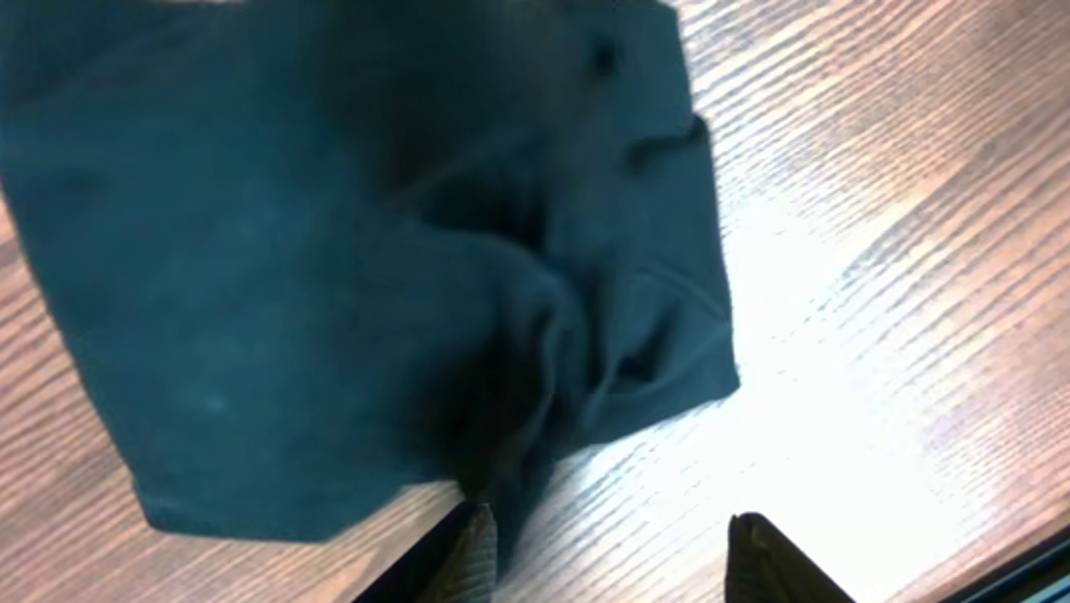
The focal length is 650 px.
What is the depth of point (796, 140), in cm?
20.7
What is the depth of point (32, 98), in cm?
16.7
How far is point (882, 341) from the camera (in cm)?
24.6
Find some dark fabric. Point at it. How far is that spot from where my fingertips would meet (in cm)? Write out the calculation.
Where the fingertips would meet: at (609, 536), depth ≈ 9.5 cm
Dark fabric: at (358, 174), depth ≈ 18.7 cm
Forward = object depth - fingertip depth = 18.7 - 9.5 = 9.2 cm
Right of the fingertips ≈ -7.4 cm
Down from the fingertips ≈ -7.3 cm
Total distance = sqrt(forward^2 + right^2 + down^2) = sqrt(9.2^2 + (-7.4)^2 + (-7.3)^2) = 13.9 cm
